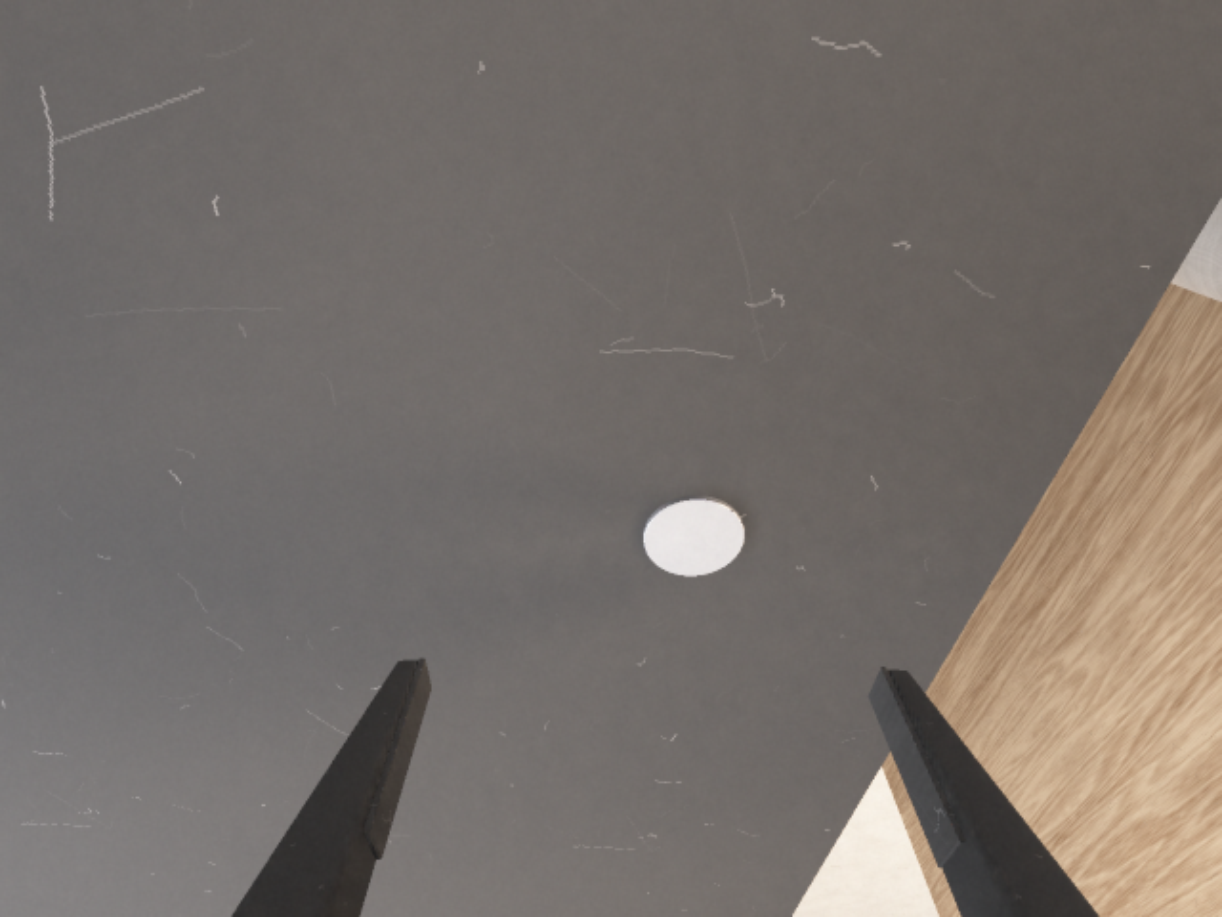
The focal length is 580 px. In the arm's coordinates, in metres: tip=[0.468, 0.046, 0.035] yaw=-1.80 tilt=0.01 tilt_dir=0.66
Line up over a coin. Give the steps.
Coin: pixel (694, 535)
Where the gripper would land: (643, 520)
Offset right in the image ≈ 0.012 m
Offset up in the image ≈ -0.003 m
Image right, in the arm's axes = (cos(yaw), sin(yaw)) = (cos(-1.80), sin(-1.80)) = (-0.227, -0.974)
Image up, in the arm's axes = (-sin(yaw), cos(yaw)) = (0.974, -0.227)
Move = offset right × image right + offset up × image up = 0.012 × (-0.227, -0.974) + (-0.003) × (0.974, -0.227) = (-0.006, -0.011) m
New position = tip + move = (0.468, 0.046) + (-0.006, -0.011) = (0.462, 0.035) m
Length of the move = √((-0.006)² + (-0.011)²) = 0.013 m
Already lined up (within 0.02 m)? 0.013 < 0.02, so yes
